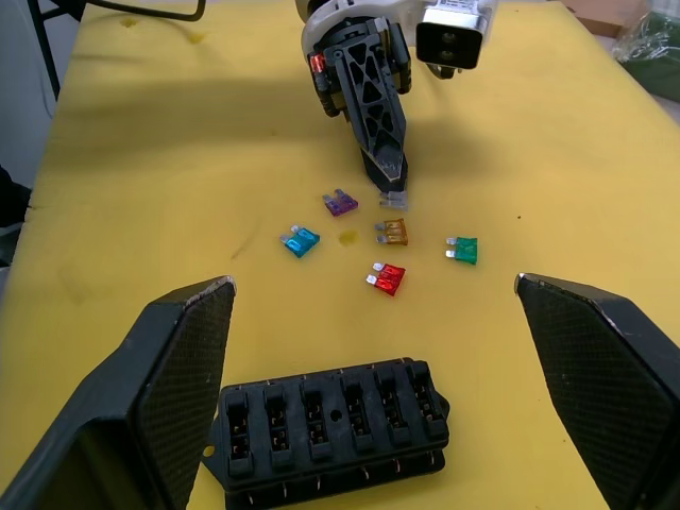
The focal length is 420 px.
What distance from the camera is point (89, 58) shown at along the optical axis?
33.6 cm

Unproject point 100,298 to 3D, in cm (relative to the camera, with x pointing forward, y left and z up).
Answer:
(21.0, 12.2, -1.9)

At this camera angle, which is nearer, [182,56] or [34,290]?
[34,290]

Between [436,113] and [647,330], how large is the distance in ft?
0.97

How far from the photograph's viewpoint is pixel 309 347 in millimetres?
209

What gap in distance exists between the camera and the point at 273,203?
0.865ft

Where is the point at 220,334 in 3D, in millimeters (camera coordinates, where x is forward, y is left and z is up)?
(95, 28, -17)

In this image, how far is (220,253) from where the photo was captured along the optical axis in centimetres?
23.5

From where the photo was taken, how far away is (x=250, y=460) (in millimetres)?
153

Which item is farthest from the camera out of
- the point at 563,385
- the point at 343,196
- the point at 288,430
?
the point at 343,196

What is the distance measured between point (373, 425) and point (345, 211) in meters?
0.14

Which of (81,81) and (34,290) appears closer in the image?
(34,290)

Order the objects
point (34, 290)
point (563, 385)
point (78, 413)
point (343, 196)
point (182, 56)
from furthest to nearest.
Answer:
point (182, 56)
point (343, 196)
point (34, 290)
point (563, 385)
point (78, 413)

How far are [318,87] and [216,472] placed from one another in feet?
0.71

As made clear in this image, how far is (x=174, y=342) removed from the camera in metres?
0.07

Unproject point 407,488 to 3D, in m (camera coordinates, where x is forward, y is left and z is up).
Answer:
(0.178, -0.028, -0.097)

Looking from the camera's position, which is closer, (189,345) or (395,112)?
(189,345)

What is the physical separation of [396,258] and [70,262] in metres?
0.18

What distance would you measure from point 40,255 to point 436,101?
0.30m

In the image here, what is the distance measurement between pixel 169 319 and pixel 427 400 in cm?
13.4

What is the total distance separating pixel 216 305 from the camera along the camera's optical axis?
9.1 cm

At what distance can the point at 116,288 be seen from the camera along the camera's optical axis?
0.701ft

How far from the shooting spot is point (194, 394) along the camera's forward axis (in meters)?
0.08
